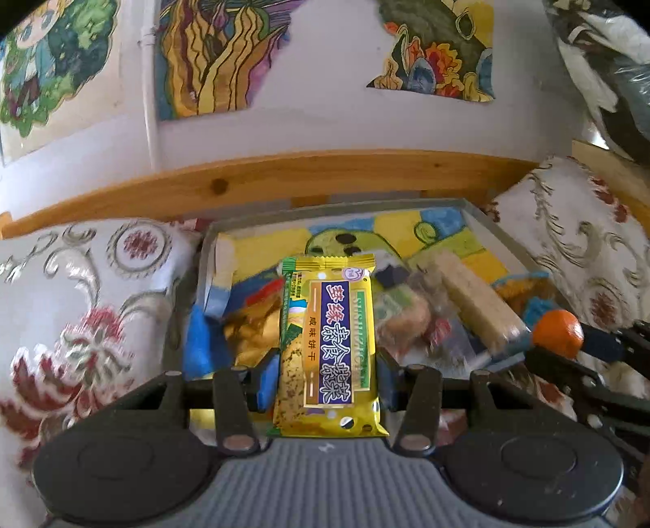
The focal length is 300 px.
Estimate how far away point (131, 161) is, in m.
0.327
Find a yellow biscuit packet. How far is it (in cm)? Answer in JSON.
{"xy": [326, 397], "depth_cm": 13.3}
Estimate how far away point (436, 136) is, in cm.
42.0
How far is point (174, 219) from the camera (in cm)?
32.4
